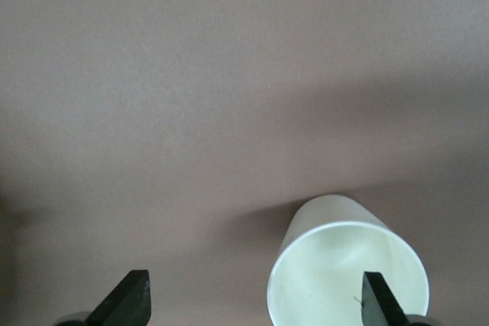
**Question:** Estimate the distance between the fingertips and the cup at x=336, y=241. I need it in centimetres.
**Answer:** 9.9 cm

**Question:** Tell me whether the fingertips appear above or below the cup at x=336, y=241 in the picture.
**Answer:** below

